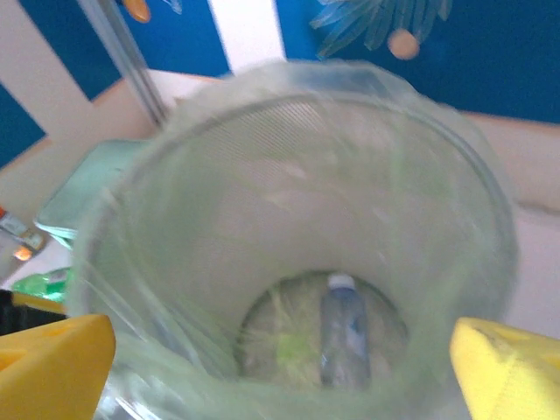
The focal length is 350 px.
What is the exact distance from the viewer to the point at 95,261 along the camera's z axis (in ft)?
0.726

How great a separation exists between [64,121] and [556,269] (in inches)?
33.93

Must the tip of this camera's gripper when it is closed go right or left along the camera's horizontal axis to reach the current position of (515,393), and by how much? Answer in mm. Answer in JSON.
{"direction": "right", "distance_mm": 47}

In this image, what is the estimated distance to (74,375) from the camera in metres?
0.079

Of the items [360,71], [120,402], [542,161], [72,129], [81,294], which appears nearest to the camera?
[120,402]

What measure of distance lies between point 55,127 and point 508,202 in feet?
2.506

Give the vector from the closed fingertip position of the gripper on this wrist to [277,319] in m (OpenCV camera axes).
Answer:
(-0.002, 0.110, 0.355)

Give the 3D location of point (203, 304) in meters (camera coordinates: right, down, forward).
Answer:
(-0.076, 0.096, 0.349)

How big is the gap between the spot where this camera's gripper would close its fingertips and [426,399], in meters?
0.081

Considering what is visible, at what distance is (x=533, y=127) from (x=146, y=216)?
46.9cm

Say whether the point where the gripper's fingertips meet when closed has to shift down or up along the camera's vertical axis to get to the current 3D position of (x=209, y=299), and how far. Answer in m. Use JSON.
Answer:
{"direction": "down", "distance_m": 0.061}

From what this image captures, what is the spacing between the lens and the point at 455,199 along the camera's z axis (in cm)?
23.7

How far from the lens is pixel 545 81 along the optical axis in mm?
388

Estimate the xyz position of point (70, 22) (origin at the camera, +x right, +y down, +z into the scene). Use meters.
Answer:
(-0.391, -0.353, 0.640)

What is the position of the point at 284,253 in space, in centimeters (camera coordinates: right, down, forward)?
(0.8, 5.4, 42.8)

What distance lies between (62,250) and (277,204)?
48.8cm

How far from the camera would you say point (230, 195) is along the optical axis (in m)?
0.337

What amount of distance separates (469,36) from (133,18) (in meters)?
0.604

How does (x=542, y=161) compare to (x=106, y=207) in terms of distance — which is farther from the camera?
(x=542, y=161)

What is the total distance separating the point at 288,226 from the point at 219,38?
39.3 cm

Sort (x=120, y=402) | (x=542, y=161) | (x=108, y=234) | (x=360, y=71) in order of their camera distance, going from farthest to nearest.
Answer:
(x=542, y=161) → (x=360, y=71) → (x=108, y=234) → (x=120, y=402)

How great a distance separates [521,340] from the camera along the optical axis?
7.5cm

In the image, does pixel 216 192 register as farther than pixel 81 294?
Yes

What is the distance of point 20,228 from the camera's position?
621 mm

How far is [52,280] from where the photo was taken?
0.518 m

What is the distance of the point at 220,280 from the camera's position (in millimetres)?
373

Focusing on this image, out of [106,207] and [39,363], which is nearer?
[39,363]
